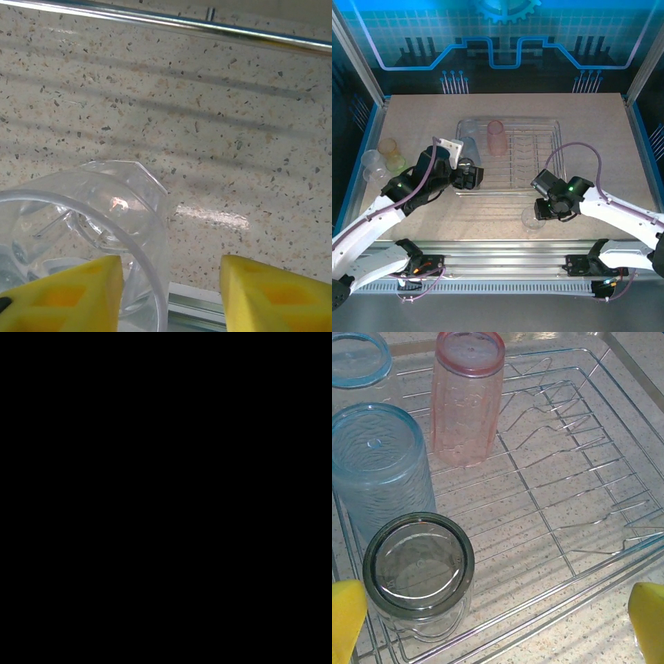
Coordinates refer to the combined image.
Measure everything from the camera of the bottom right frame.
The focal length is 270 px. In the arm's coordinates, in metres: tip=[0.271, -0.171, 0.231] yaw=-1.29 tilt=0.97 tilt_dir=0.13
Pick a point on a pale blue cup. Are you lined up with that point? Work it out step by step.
Pale blue cup: at (348, 360)
Spot straight below the gripper: (452, 624)
Gap right in the picture ≈ -0.103 m
Gap up in the picture ≈ 0.171 m
Picture right, in the arm's axes = (cos(yaw), sin(yaw)) = (cos(-1.29), sin(-1.29)) = (0.277, -0.961)
Picture up, in the arm's axes = (-sin(yaw), cos(yaw)) = (0.961, 0.277)
Move = gap right × picture right + gap up × picture up = -0.103 × (0.277, -0.961) + 0.171 × (0.961, 0.277) = (0.136, 0.146) m
New position = tip + move = (0.271, -0.171) + (0.136, 0.146) = (0.407, -0.025) m
Distance to move = √(0.136² + 0.146²) = 0.200 m
Lined up (within 0.02 m)? 0.200 ≥ 0.02, so no
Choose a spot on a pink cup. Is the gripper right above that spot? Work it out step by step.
Pink cup: at (466, 394)
Spot straight below the gripper: (452, 624)
Gap right in the picture ≈ -0.011 m (measured in the arm's xy plane; from this camera angle, the point appears right of the landing spot)
Gap up in the picture ≈ 0.182 m
Picture right, in the arm's axes = (cos(yaw), sin(yaw)) = (cos(-1.29), sin(-1.29)) = (0.277, -0.961)
Picture up, in the arm's axes = (-sin(yaw), cos(yaw)) = (0.961, 0.277)
Move = gap right × picture right + gap up × picture up = -0.011 × (0.277, -0.961) + 0.182 × (0.961, 0.277) = (0.172, 0.061) m
New position = tip + move = (0.271, -0.171) + (0.172, 0.061) = (0.443, -0.110) m
Distance to move = √(0.172² + 0.061²) = 0.182 m
Lined up (within 0.02 m)? 0.182 ≥ 0.02, so no
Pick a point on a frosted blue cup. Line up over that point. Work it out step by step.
Frosted blue cup: at (375, 470)
Spot straight below the gripper: (452, 624)
Gap right in the picture ≈ -0.065 m
Gap up in the picture ≈ 0.079 m
Picture right, in the arm's axes = (cos(yaw), sin(yaw)) = (cos(-1.29), sin(-1.29)) = (0.277, -0.961)
Picture up, in the arm's axes = (-sin(yaw), cos(yaw)) = (0.961, 0.277)
Move = gap right × picture right + gap up × picture up = -0.065 × (0.277, -0.961) + 0.079 × (0.961, 0.277) = (0.058, 0.084) m
New position = tip + move = (0.271, -0.171) + (0.058, 0.084) = (0.329, -0.087) m
Distance to move = √(0.058² + 0.084²) = 0.102 m
Already lined up (within 0.02 m)? 0.102 ≥ 0.02, so no
